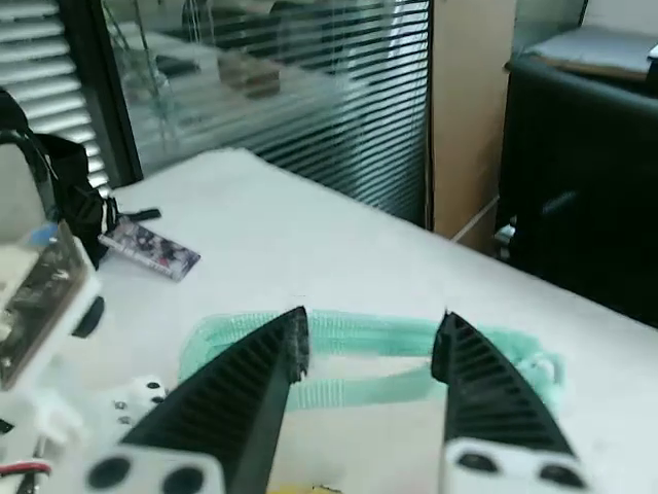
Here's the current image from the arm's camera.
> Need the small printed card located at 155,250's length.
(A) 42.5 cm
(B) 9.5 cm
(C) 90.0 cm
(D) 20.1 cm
B
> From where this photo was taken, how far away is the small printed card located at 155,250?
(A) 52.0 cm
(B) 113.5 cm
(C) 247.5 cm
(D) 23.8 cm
A
